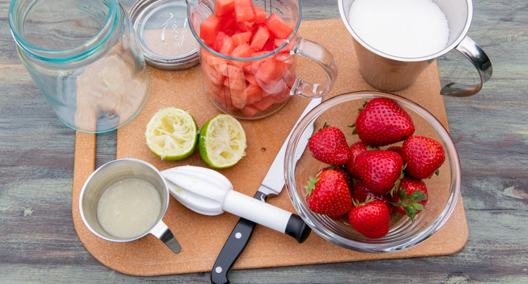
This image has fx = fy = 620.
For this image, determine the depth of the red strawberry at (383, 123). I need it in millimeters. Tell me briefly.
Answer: From the lens, the red strawberry at (383, 123) is about 564 mm away.
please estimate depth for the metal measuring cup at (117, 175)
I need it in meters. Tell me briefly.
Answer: The distance between the lens and the metal measuring cup at (117, 175) is 0.598 m.
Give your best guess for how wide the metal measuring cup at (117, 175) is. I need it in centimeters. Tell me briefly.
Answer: Width-wise, the metal measuring cup at (117, 175) comes in at 8.1 cm.
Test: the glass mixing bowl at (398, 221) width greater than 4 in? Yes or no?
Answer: yes
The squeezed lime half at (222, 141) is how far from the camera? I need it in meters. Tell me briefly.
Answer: From the viewpoint of this photo, the squeezed lime half at (222, 141) is 0.616 m away.
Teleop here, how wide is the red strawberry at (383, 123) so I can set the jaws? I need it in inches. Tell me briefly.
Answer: To grasp the red strawberry at (383, 123), the gripper must open about 1.7 in.
